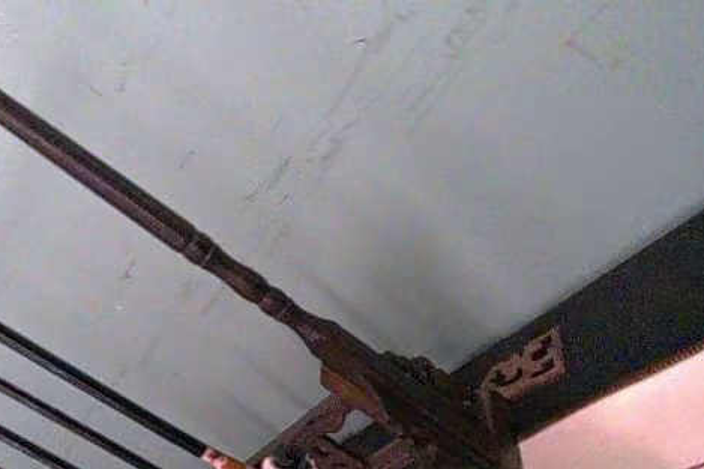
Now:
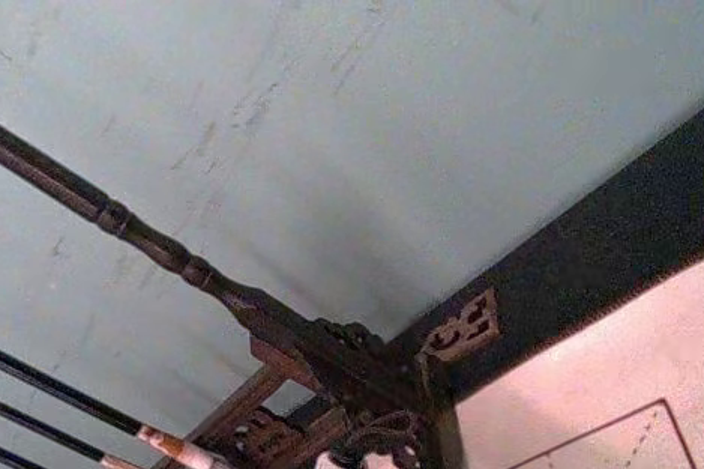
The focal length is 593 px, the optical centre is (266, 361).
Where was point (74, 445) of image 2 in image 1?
[138, 463]
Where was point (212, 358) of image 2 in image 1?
[268, 383]
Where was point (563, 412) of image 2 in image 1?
[635, 456]
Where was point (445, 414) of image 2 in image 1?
[507, 450]
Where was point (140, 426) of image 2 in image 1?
[205, 448]
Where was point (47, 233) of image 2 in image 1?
[119, 257]
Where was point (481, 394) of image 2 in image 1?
[545, 433]
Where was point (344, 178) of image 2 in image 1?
[413, 214]
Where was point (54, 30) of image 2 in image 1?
[144, 69]
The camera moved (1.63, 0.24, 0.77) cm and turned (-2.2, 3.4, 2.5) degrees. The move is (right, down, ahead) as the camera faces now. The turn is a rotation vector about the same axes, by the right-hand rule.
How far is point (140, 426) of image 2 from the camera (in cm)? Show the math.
In image 1: (205, 448)
Lens distortion: small
Without the rotation = (205, 448) rotated by (2.2, -3.4, -2.5) degrees = (173, 429)
Parallax in x = 173 - 140 = 33 px
Pixels from centre = 173 - 266 = -93 px
Depth = (focal length * move right - pixels from centre * move ahead) / parallax = (593 * 1.63 - (-93) * 0.77) / 33 = (966.59 - (-71.61)) / 33 = 1038.2 / 33 = 31.5 cm
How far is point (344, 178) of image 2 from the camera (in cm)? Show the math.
In image 1: (413, 214)
Lens distortion: small
Without the rotation = (413, 214) rotated by (2.2, -3.4, -2.5) degrees = (370, 186)
Parallax in x = 370 - 344 = 26 px
Pixels from centre = 370 - 266 = 104 px
Depth = (focal length * move right - pixels from centre * move ahead) / parallax = (593 * 1.63 - 104 * 0.77) / 26 = (966.59 - 80.08) / 26 = 886.51 / 26 = 34.1 cm
